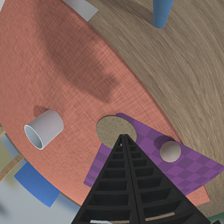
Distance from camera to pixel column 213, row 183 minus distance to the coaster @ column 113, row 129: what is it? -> About 84.1 cm
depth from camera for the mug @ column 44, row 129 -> About 23.7 cm
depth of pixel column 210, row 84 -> About 69.1 cm
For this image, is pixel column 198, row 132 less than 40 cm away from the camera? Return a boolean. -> False
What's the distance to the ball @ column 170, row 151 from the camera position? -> About 18.4 cm
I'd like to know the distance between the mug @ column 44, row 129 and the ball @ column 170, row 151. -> About 26.8 cm
